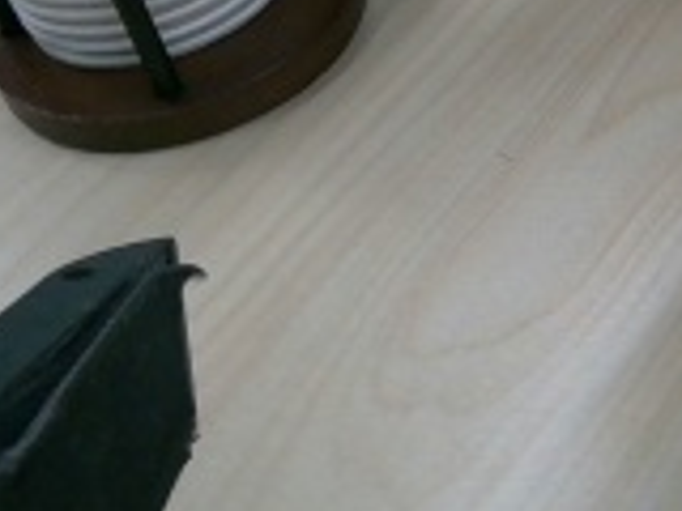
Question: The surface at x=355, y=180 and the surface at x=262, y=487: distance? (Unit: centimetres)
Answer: 7.8 centimetres

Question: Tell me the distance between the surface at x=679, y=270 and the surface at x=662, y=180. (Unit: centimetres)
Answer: 2.6 centimetres

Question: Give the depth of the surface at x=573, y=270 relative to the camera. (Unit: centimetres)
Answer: 19.0 centimetres

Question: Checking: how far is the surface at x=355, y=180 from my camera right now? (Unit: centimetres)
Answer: 22.2 centimetres

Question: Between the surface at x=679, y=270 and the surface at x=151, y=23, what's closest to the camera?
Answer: the surface at x=679, y=270

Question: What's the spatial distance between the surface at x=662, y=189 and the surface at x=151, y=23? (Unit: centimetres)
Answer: 12.4 centimetres

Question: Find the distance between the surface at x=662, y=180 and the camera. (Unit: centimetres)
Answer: 20.0 centimetres

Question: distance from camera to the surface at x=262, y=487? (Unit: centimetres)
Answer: 17.7 centimetres

